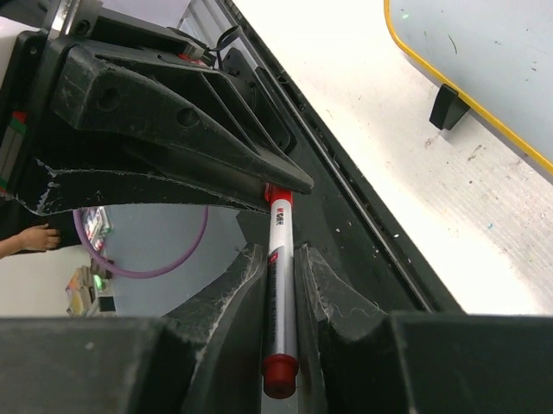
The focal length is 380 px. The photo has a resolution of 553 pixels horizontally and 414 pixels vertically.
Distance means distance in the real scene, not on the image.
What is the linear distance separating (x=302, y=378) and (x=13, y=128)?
120 mm

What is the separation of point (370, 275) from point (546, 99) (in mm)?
182

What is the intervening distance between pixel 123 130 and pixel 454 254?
0.770ft

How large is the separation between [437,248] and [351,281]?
0.277 feet

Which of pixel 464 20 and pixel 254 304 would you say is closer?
pixel 254 304

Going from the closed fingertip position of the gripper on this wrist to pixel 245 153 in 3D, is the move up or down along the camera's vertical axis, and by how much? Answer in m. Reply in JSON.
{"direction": "up", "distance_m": 0.042}

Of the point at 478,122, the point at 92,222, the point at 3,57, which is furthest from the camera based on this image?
the point at 92,222

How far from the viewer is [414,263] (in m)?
0.290

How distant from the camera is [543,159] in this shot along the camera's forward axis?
21.1 cm

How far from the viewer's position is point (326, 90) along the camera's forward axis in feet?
1.250

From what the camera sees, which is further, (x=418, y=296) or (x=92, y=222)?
(x=92, y=222)

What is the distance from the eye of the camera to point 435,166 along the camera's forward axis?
0.936 ft

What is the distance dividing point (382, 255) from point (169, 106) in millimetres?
228

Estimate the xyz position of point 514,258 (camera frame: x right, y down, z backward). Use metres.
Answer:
(0.156, 0.034, -0.238)

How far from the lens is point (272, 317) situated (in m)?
0.108

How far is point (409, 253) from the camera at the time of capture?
0.293 m

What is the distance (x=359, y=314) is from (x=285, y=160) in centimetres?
13.3

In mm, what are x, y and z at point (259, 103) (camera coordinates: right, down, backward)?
(-19, -122, -441)

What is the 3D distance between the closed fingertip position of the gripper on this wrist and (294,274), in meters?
0.026

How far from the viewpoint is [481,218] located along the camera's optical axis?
0.256m

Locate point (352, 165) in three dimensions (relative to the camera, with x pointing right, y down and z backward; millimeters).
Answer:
(71, -39, -346)

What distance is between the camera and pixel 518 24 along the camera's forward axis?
184mm

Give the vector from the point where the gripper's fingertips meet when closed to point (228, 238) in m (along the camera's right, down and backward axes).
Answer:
(-0.061, 0.021, -0.317)

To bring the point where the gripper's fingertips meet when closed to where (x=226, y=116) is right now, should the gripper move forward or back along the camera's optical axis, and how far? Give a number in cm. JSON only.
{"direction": "forward", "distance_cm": 3.4}

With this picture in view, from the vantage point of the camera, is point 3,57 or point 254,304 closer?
point 254,304

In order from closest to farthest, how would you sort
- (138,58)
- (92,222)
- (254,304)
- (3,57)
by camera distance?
(254,304) → (3,57) → (138,58) → (92,222)

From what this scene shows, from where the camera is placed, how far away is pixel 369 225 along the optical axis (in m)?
0.325
